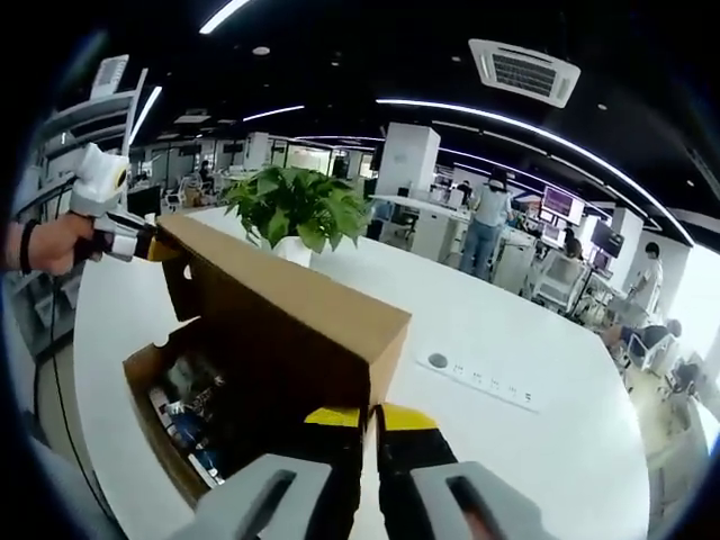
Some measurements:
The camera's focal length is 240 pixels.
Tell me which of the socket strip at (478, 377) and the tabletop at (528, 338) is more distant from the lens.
The tabletop lies farther out.
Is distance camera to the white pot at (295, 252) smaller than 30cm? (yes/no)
No
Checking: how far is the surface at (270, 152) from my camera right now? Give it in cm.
About 522.4cm from the camera.
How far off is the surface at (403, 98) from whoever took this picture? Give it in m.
I'd say 2.992m.
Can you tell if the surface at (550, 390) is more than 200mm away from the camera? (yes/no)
Yes
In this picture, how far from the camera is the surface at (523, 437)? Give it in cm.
Its depth is about 28.2cm.
